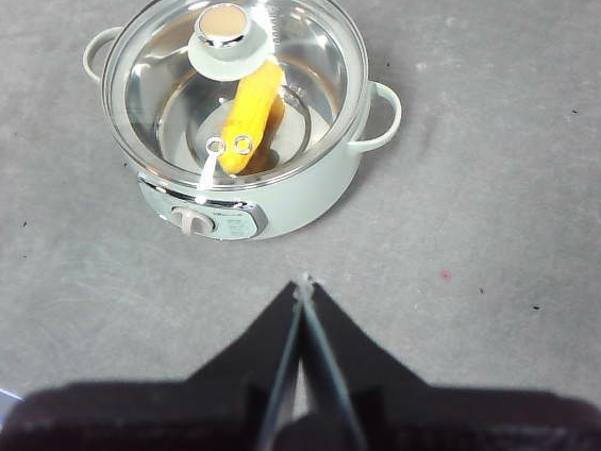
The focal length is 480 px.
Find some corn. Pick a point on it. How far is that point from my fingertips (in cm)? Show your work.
Where the fingertips would meet: pixel (311, 314), depth ≈ 12.3 cm
Corn: pixel (251, 118), depth ≈ 47.0 cm
Ahead = object depth − fingertip depth = 47.0 − 12.3 = 34.7 cm
Right of the fingertips ≈ -5.6 cm
Down from the fingertips ≈ -10.9 cm
Total distance = √(ahead² + right² + down²) = √(34.7² + (-5.6)² + (-10.9)²) = 36.8 cm
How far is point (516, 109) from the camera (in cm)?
56.4
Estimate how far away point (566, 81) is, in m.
0.578
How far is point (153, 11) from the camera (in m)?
0.450
